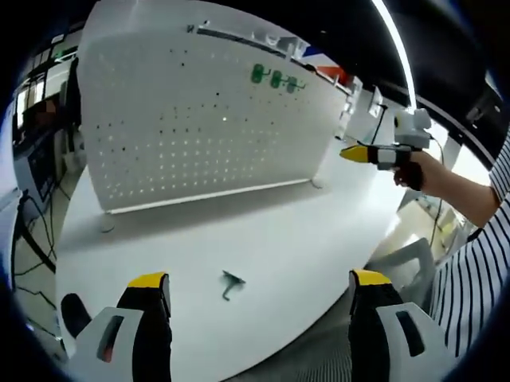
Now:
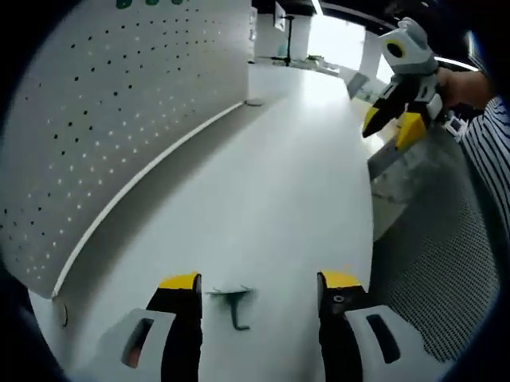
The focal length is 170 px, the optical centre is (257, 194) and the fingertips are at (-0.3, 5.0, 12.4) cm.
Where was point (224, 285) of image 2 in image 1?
[233, 273]
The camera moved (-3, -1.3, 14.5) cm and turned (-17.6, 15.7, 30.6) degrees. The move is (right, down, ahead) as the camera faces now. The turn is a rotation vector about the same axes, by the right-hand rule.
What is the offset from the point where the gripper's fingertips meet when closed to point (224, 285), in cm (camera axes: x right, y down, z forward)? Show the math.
Same point in image 1: (233, 273)
Lens distortion: significant, but it mostly cancels in the depth
Corrected for the turn = (233, 273) rotated by (17.6, -15.7, -30.6) degrees = (219, 233)
Disparity in y = 233 − 285 = -52 px
Pixels from centre = 233 − 194 = 39 px
Depth = (focal length × move down − pixels from centre × move ahead) ÷ disparity = (170 × (-1.3) − 39 × 14.5) ÷ (-52) = (-221 − 565.5) ÷ (-52) = -786.5 ÷ (-52) = 15.1 cm
Right of the camera ≈ -3.3 cm
Down from the camera ≈ 9.1 cm
Offset = (right, down, depth) − fingertips = (-3.3, 9.1, 15.1) − (-0.3, 5.0, 12.4) = (-3.0, 4.1, 2.7) cm
Between the fingers? no
